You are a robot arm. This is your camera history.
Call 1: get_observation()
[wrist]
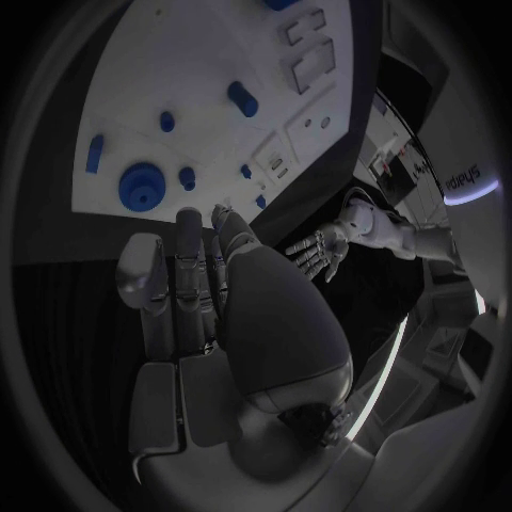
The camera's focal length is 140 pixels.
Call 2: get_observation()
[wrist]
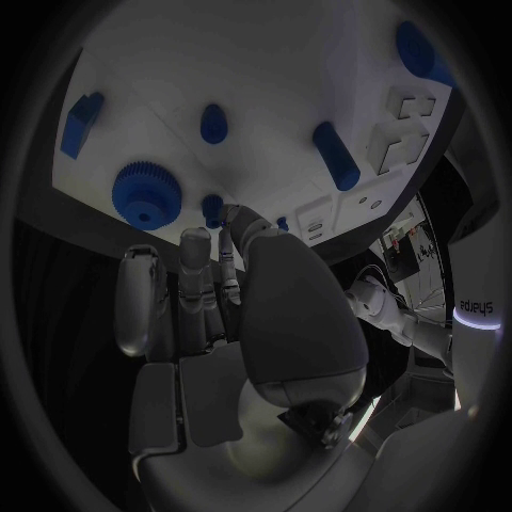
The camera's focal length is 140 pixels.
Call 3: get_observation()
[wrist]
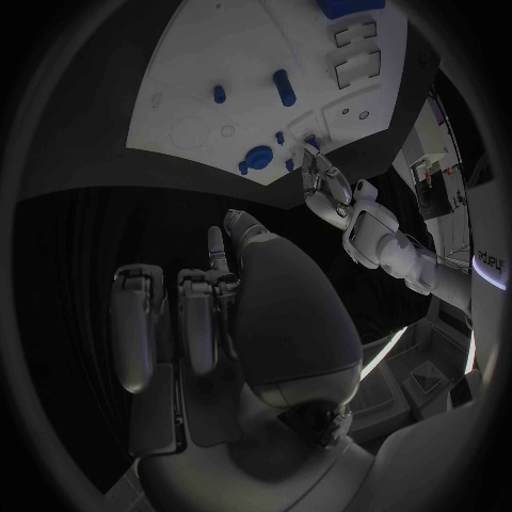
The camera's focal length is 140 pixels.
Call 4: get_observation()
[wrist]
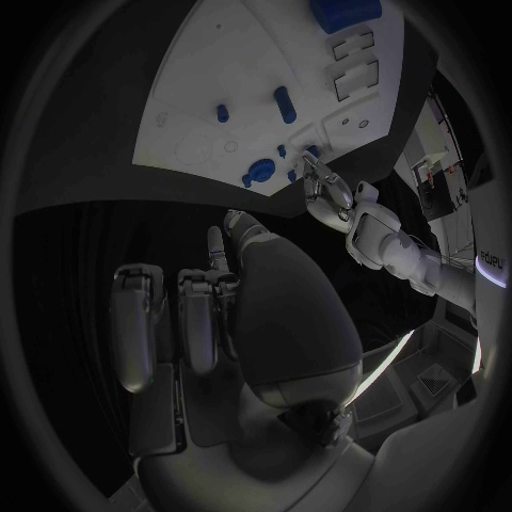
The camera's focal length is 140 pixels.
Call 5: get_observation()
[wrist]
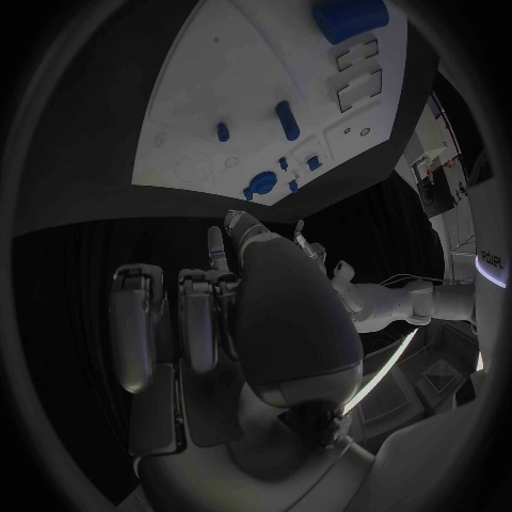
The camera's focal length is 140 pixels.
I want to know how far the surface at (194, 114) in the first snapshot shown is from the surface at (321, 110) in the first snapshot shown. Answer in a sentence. The surface at (194, 114) in the first snapshot shown and the surface at (321, 110) in the first snapshot shown are 21.2 cm apart.
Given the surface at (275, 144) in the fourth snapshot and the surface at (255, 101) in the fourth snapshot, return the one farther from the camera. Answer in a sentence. As for the surface at (275, 144) in the fourth snapshot and the surface at (255, 101) in the fourth snapshot, the farther away is the surface at (275, 144) in the fourth snapshot.
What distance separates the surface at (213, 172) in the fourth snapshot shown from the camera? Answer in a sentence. Seen from the camera, the surface at (213, 172) in the fourth snapshot shown lies at a depth of 27.0 cm.
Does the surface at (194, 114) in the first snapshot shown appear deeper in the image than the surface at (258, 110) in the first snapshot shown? No.
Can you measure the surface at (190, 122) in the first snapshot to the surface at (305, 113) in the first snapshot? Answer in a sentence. The vector from the surface at (190, 122) in the first snapshot to the surface at (305, 113) in the first snapshot has a length of 17.9 cm.
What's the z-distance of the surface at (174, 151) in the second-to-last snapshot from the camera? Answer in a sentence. Seen from the camera, the surface at (174, 151) in the second-to-last snapshot lies at a depth of 18.5 cm.
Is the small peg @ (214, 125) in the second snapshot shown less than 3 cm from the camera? No.
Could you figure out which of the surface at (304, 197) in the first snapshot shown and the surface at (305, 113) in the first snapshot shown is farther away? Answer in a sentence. Of the surface at (304, 197) in the first snapshot shown and the surface at (305, 113) in the first snapshot shown, the more distant from the viewpoint is the surface at (304, 197) in the first snapshot shown.
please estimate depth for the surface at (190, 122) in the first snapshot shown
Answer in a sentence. The surface at (190, 122) in the first snapshot shown lies at roughly 11.6 cm from the camera.
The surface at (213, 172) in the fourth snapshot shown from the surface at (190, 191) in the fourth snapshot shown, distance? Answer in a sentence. As the crow flies, the surface at (213, 172) in the fourth snapshot shown to the surface at (190, 191) in the fourth snapshot shown is 8.0 cm.
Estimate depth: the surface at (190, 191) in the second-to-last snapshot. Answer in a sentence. In camera coordinates, the surface at (190, 191) in the second-to-last snapshot has a depth of 31.1 cm.
